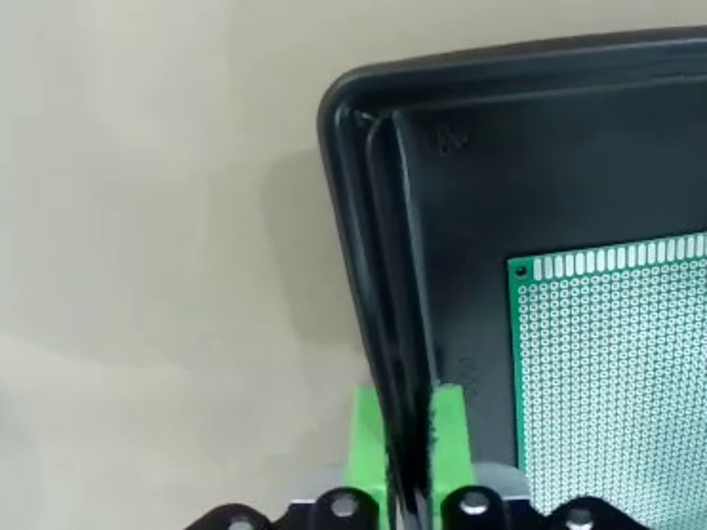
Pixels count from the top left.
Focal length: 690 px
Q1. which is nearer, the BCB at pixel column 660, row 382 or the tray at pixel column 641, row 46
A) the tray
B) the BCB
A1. A

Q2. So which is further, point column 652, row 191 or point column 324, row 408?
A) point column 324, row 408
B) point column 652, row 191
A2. A

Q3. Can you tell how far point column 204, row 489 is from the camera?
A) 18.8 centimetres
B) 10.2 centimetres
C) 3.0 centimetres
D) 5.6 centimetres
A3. A

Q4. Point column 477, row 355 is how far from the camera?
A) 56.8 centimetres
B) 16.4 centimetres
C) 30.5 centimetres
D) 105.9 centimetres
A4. B

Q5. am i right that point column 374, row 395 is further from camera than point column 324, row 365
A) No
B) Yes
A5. A

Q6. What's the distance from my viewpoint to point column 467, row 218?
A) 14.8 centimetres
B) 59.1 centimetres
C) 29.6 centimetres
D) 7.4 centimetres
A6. A

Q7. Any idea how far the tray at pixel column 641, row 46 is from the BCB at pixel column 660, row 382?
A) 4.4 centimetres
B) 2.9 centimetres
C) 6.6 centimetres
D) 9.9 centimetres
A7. D

